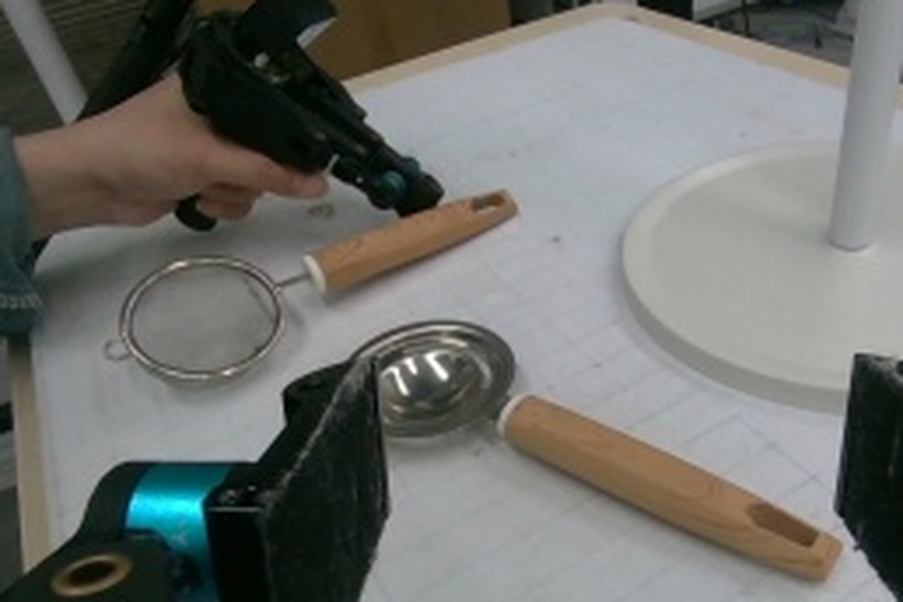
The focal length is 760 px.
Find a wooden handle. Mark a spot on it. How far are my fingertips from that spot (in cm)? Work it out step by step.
Where the fingertips would meet: pixel (596, 424), depth ≈ 11.2 cm
Wooden handle: pixel (589, 449), depth ≈ 25.9 cm
Ahead = object depth − fingertip depth = 25.9 − 11.2 = 14.7 cm
Right of the fingertips ≈ 0.9 cm
Down from the fingertips ≈ 1.7 cm
Straight-line distance = √(ahead² + right² + down²) = √(14.7² + 0.9² + 1.7²) = 14.8 cm
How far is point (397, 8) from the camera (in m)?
1.867
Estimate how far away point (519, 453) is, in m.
0.288
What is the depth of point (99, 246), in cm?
46.6
